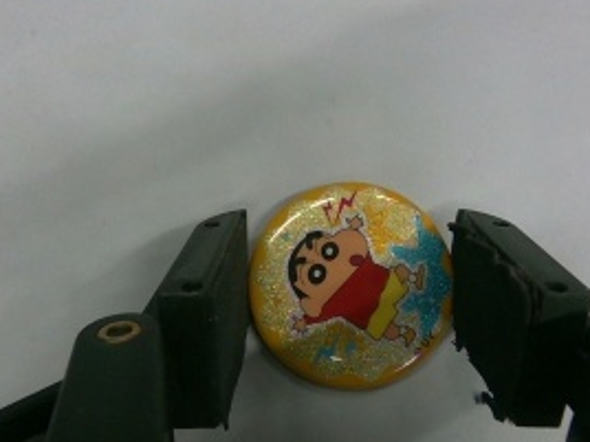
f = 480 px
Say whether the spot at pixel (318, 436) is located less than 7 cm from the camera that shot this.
no

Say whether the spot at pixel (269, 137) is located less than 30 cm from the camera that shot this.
yes

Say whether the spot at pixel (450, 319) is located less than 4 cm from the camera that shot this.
no

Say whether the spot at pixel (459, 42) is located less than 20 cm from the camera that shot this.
yes

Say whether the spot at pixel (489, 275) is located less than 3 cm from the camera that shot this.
no

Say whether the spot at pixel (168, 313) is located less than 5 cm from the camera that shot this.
no

